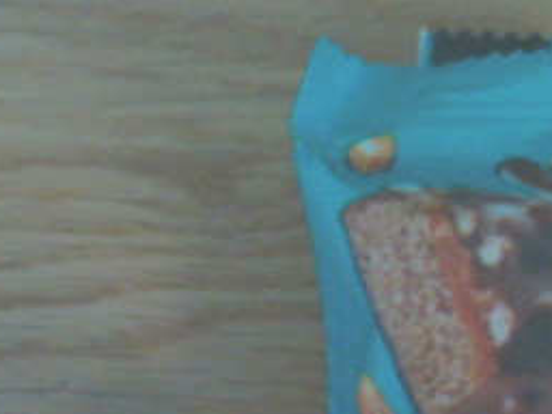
[request] Less than 10 cm between the lens and the surface at (x=18, y=11)?
[reply] no
[request] what is distance of the surface at (x=218, y=318) to the camera
[reply] approx. 16.9 cm
[request] How far into the scene is the surface at (x=113, y=149), counting from the camera?
[reply] approx. 16.7 cm
[request] Not the pixel distance, the real one: how far is the surface at (x=298, y=205) from the surface at (x=139, y=212)?
[reply] approx. 2.1 cm
[request] Calculate the distance from the surface at (x=18, y=11) to the surface at (x=218, y=318).
[reply] approx. 4.7 cm
[request] How far apart, point to point, are the surface at (x=188, y=26) and the surface at (x=136, y=20)?
[reply] approx. 0.7 cm
[request] Quick sanity check: the surface at (x=298, y=205) more than 7 cm out from the camera?
[reply] yes
[request] Tell me how far into the scene the surface at (x=188, y=26) sits, measured from the camera.
[reply] approx. 16.7 cm
